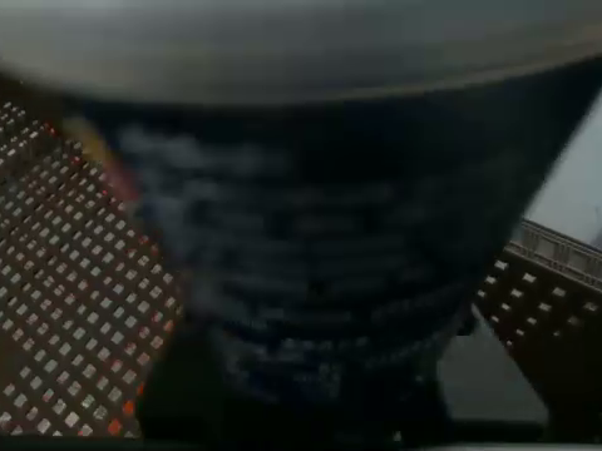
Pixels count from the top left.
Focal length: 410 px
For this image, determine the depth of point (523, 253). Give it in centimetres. 16.9
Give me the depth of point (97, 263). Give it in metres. 0.266
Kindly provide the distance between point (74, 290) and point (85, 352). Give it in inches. 1.7
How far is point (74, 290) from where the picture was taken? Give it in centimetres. 25.8
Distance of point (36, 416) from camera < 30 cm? yes
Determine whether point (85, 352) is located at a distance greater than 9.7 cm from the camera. yes
